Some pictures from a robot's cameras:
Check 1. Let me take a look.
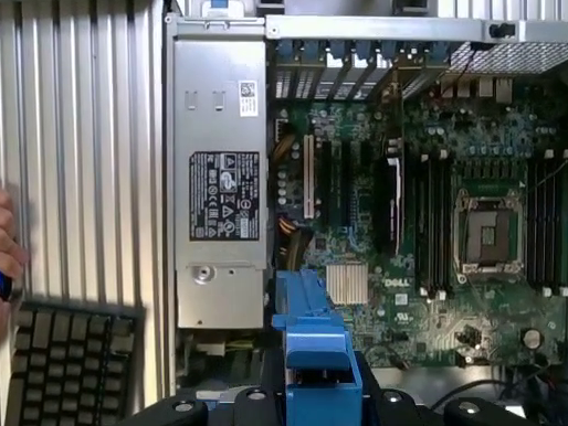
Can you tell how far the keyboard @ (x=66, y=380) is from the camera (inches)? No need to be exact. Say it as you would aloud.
eighteen inches
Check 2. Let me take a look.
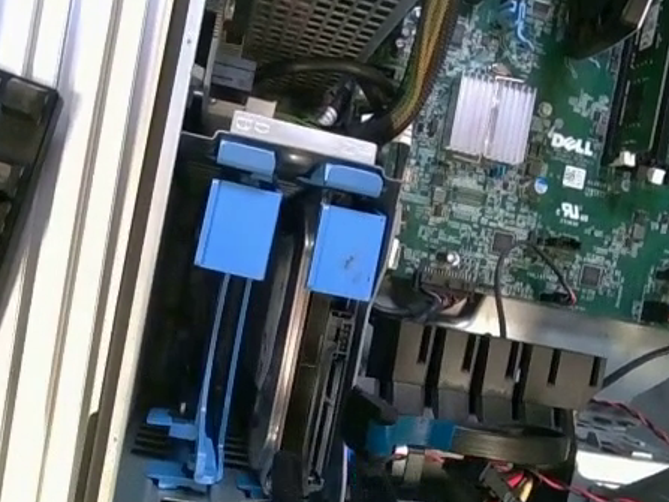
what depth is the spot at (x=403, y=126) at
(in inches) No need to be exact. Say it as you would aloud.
ten inches
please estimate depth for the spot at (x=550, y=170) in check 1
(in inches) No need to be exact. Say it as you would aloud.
nineteen inches
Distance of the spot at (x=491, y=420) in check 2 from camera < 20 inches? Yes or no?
yes
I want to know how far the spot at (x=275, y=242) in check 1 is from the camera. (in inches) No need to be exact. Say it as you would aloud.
seventeen inches
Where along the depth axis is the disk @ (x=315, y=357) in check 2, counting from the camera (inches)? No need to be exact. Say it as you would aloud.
seven inches
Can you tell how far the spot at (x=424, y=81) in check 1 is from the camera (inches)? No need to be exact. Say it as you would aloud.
fifteen inches
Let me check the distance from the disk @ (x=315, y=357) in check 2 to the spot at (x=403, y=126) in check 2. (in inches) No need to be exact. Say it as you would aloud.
five inches
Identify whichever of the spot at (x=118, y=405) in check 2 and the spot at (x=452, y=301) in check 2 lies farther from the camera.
the spot at (x=452, y=301) in check 2
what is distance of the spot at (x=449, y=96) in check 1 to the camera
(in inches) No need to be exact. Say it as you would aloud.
eighteen inches
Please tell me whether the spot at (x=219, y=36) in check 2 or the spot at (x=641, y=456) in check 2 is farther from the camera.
the spot at (x=641, y=456) in check 2
